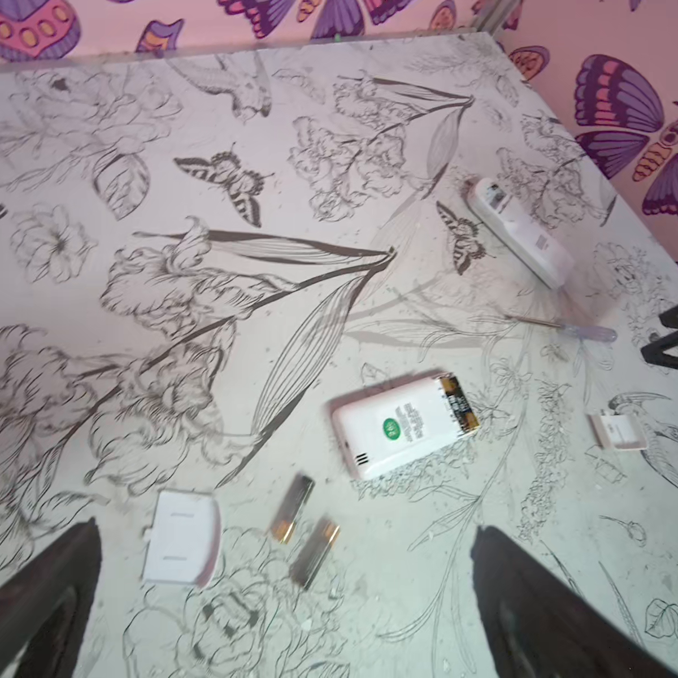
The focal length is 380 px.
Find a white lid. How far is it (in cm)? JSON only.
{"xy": [181, 546], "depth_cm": 23.9}
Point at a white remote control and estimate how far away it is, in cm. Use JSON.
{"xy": [393, 430], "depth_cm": 29.5}
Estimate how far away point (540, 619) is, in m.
0.070
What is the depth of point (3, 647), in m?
0.065
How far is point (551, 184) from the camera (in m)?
0.537
